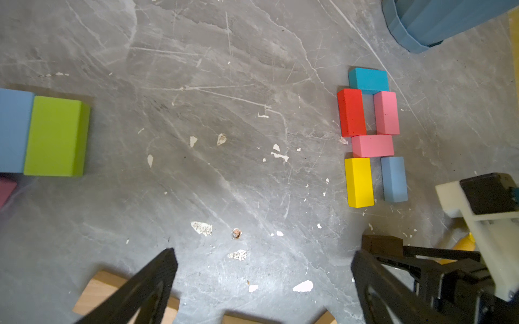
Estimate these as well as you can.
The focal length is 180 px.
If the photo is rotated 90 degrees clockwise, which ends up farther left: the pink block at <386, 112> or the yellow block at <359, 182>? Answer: The yellow block
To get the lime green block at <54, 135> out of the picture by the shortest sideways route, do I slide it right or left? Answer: Left
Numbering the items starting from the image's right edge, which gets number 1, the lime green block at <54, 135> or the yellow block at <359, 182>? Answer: The yellow block
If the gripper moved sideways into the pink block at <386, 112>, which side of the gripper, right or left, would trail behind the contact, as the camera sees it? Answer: Left
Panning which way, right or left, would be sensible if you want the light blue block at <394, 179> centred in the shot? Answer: Right
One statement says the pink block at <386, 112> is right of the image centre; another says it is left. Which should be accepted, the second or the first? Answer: The first
